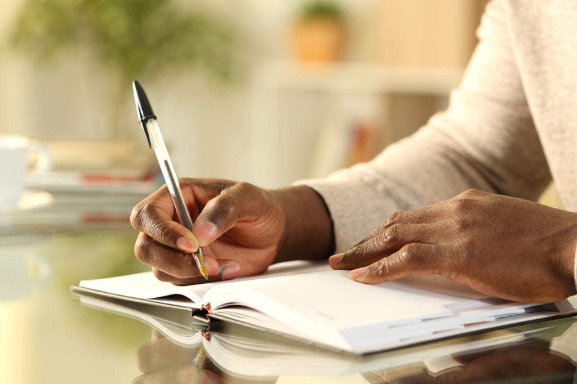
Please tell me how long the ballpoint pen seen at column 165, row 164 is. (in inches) My estimate is 5.7 in.
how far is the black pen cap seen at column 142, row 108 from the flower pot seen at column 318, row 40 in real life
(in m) Close to 1.902 m.
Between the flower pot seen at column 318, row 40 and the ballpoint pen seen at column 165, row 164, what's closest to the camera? The ballpoint pen sits closer.
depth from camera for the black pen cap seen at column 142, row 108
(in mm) Maybe 850 mm.
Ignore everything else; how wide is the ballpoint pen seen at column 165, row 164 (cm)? Approximately 0.6 cm.
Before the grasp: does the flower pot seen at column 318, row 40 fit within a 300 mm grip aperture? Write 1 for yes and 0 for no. 1
